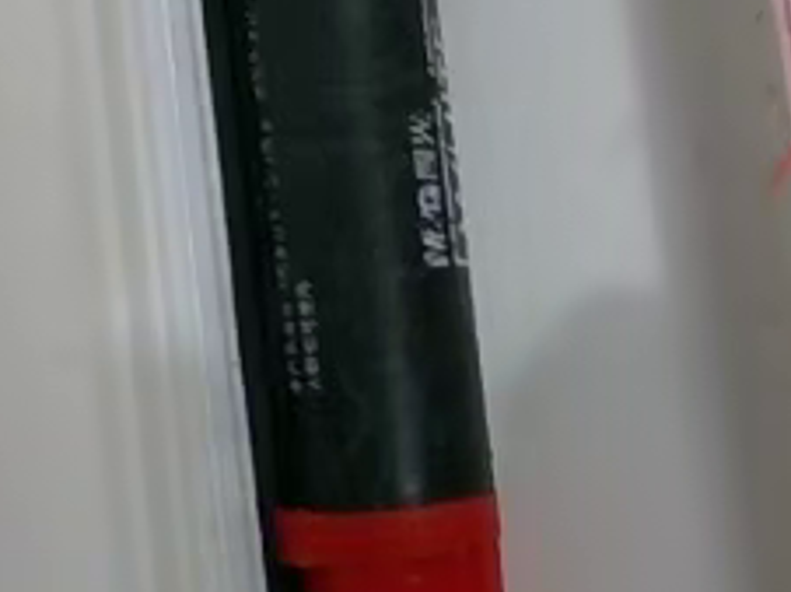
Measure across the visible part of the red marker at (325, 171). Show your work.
True size ≈ 1.9 cm
Edge pixels: (230, 183), (453, 157)
Size in pixels = √((453 − 230)² + (183 − 157)²) = 225 px
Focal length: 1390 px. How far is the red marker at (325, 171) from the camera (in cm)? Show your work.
Depth = focal length × true size ÷ size in pixels = 1390 × 1.9 ÷ 225 = 11.7 cm
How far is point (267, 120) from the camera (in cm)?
11.8
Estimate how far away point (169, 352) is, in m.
0.117
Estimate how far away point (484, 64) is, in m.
0.122
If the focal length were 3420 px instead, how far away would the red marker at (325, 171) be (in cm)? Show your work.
Depth = focal length × true size ÷ size in pixels = 3420 × 1.9 ÷ 225 = 28.9 cm
